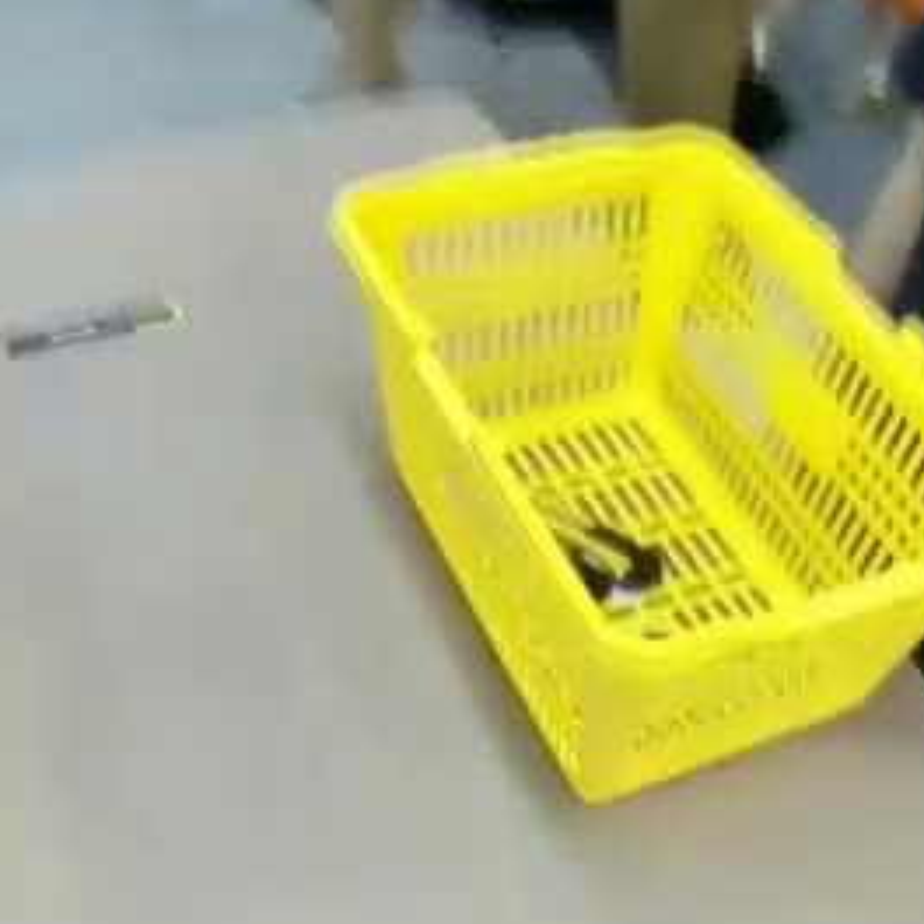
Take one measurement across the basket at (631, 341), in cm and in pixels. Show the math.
Physical size ~ 27.5 cm
Edges: (438, 537), (867, 301)
Size in pixels = sqrt((867 - 438)**2 + (537 - 301)**2) = 490 px
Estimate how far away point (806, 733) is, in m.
0.71
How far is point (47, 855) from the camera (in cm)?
63.4
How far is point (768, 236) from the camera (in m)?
0.71
